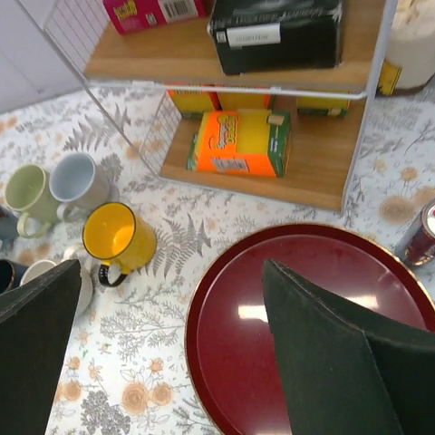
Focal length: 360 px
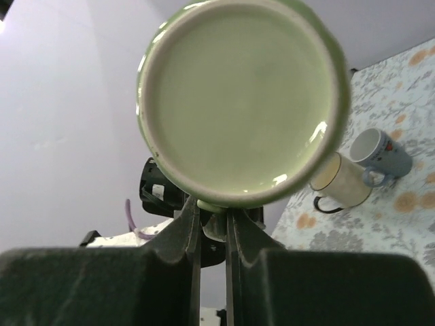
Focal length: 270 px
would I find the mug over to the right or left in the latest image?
Right

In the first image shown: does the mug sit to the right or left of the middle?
Left

